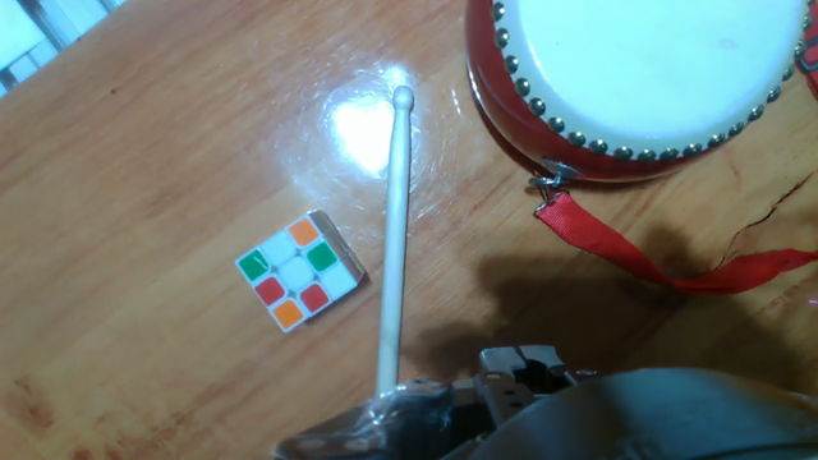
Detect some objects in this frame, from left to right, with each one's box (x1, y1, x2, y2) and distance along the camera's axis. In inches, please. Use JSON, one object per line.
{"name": "rubik's cube", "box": [235, 211, 364, 332], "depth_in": 14.0}
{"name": "red drum", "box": [467, 0, 812, 181], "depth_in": 11.5}

